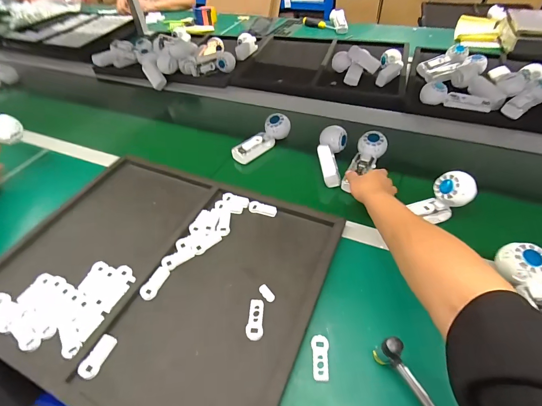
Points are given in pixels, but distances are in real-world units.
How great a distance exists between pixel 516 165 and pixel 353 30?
1819 mm

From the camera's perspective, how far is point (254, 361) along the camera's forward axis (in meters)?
0.40

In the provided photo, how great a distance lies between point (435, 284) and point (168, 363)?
0.36m

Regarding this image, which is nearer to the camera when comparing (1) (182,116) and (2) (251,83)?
(2) (251,83)

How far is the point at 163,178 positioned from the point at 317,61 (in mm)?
740

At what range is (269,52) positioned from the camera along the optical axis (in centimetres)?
111.6

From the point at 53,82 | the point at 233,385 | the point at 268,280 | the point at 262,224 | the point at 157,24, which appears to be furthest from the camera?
the point at 157,24

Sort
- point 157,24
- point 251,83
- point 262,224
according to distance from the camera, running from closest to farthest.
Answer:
1. point 262,224
2. point 251,83
3. point 157,24

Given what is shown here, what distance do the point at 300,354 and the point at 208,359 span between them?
130 mm

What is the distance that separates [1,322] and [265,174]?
546mm

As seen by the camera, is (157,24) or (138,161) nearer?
(138,161)

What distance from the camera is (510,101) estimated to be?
0.72 m

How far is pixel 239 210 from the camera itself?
0.59 meters

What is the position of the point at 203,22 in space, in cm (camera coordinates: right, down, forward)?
(-30.7, -81.4, 132.4)

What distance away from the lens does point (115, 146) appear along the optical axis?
2.901 feet

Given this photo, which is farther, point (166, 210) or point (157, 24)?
point (157, 24)

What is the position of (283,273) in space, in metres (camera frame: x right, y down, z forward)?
(0.021, 0.118, 0.488)

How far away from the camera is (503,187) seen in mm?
738

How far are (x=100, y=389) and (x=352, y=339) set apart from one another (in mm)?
350

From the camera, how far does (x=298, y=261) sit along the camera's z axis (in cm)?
50.0

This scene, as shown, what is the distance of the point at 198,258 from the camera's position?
52.6 cm

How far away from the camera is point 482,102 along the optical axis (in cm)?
75.2

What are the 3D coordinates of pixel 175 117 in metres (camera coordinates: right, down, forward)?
(-0.386, -0.345, 1.183)
